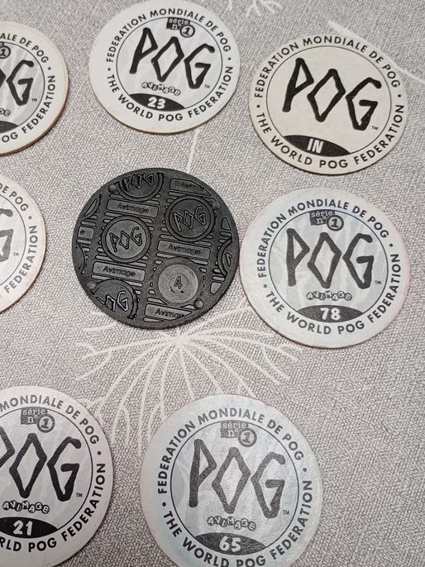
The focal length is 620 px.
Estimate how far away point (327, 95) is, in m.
0.166
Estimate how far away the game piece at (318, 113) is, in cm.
16.6
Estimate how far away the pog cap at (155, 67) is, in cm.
17.1
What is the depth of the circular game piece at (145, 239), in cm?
15.7
